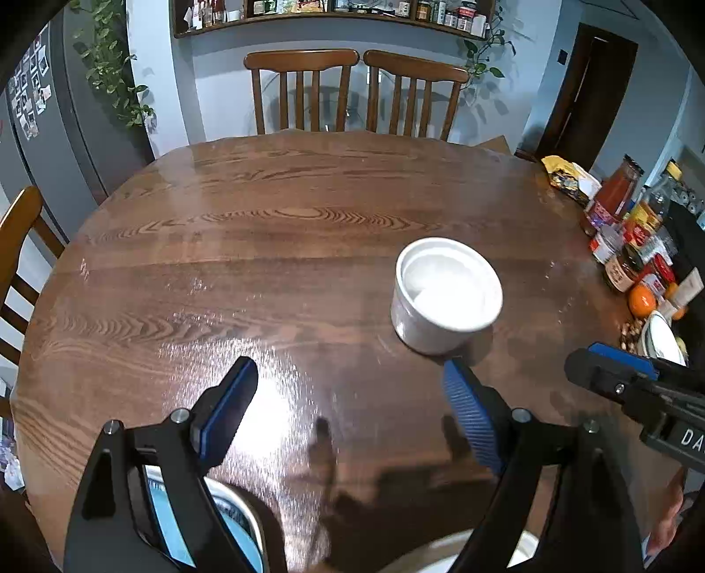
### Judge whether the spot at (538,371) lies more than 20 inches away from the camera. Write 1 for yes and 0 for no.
0

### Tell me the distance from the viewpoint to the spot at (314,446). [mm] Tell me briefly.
From where the picture was taken, the spot at (314,446) is about 170 millimeters away.

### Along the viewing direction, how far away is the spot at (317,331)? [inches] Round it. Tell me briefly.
From the viewpoint of this photo, the spot at (317,331) is 9 inches away.

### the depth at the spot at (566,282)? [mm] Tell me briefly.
The z-distance from the camera to the spot at (566,282) is 287 millimeters.

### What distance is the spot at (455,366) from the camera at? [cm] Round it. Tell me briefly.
From the viewpoint of this photo, the spot at (455,366) is 11 centimeters away.

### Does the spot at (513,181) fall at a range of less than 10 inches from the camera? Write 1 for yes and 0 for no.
0

